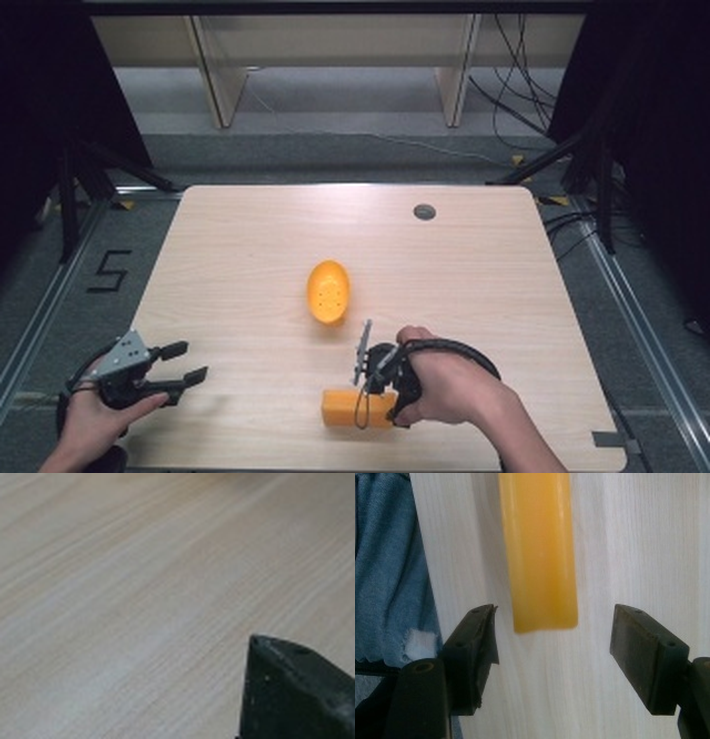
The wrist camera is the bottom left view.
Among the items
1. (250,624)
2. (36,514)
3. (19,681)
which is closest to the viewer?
(19,681)

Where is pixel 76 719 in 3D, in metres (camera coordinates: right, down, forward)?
(-0.030, 0.034, 0.149)

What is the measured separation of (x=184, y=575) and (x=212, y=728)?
70 mm

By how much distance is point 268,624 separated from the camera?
0.197m

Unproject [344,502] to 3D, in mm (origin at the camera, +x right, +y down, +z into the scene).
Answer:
(78, -49, 271)

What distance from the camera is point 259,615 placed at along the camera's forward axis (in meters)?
0.199

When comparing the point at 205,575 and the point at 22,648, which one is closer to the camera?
the point at 22,648

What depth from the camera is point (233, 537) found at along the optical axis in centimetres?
23.2

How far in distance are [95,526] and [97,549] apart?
0.016 meters

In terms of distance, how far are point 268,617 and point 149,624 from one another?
0.046 meters

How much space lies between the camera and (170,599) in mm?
196

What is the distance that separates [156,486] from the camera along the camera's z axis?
251mm

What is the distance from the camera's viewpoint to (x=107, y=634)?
0.579ft

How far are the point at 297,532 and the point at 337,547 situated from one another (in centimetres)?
1.7

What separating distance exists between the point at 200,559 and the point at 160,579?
0.023 meters

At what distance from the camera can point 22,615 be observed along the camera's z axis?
17.5cm

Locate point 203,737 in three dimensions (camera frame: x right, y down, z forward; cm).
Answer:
(0.7, 3.9, 15.5)

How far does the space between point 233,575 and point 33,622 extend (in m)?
0.083

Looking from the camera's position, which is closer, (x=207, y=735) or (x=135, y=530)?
(x=207, y=735)

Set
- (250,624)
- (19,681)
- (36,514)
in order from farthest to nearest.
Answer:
(36,514) > (250,624) > (19,681)

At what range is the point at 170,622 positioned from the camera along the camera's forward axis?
187 millimetres

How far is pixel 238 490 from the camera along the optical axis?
26.2cm

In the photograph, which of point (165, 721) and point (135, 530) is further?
point (135, 530)
